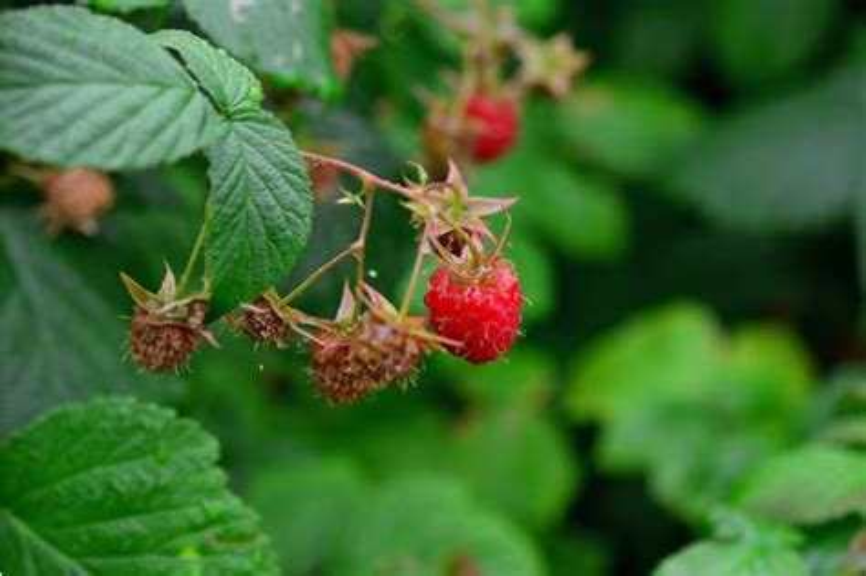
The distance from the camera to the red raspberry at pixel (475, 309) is 36.7 centimetres.
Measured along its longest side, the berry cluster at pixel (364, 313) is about 6.4 centimetres.
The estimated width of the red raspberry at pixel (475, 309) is 1.6 centimetres.
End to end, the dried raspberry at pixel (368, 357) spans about 2.0 centimetres.
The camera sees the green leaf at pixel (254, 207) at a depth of 35.3 centimetres.
